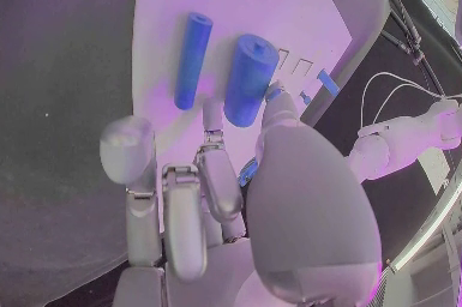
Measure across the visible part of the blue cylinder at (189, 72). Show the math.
Physical size ≈ 5.0 cm
Opposite edges: (182, 109), (201, 14)
Apparent size = √((201 − 182)² + (109 − 14)²) = 97 px
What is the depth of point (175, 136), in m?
0.139
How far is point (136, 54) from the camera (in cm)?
7.0
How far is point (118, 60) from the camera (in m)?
0.067
